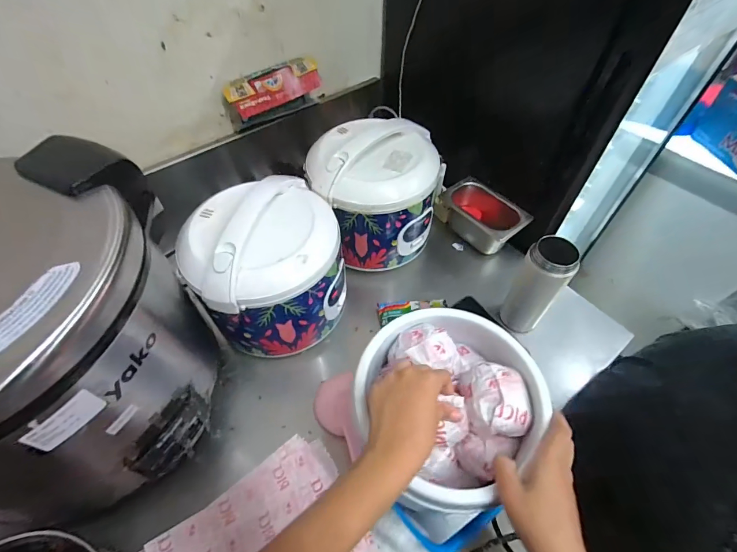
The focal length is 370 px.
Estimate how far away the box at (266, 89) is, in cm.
75.0
